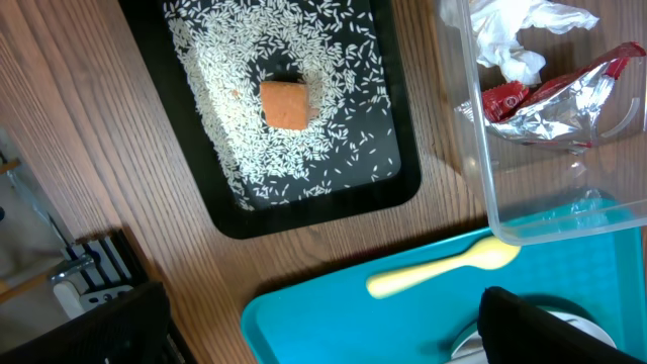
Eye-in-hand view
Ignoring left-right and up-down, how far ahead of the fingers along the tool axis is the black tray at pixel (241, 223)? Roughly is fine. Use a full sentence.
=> The gripper's remaining advance to be level with the black tray is 19 centimeters.
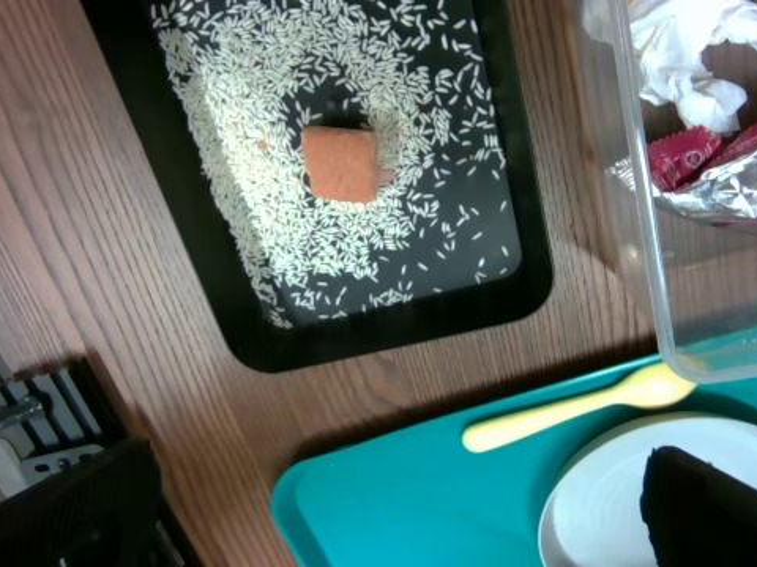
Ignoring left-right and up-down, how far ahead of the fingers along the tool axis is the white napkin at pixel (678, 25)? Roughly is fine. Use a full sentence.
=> The gripper's remaining advance to be level with the white napkin is 18 centimeters.
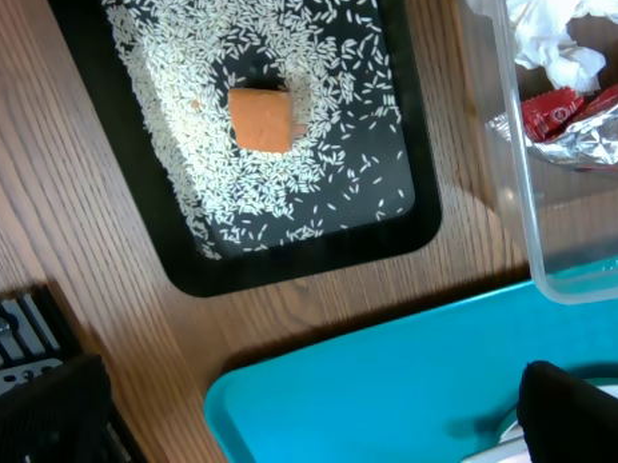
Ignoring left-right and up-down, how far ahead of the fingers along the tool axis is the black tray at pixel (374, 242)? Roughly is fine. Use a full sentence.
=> The gripper's remaining advance to be level with the black tray is 20 centimeters.
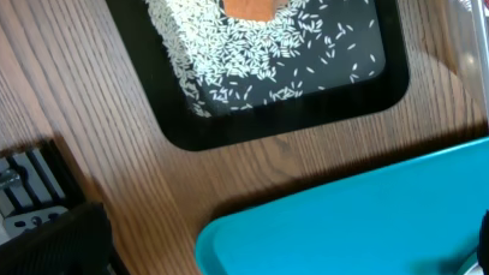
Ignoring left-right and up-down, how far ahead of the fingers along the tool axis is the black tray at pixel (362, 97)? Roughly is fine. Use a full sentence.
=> The gripper's remaining advance to be level with the black tray is 20 centimeters.
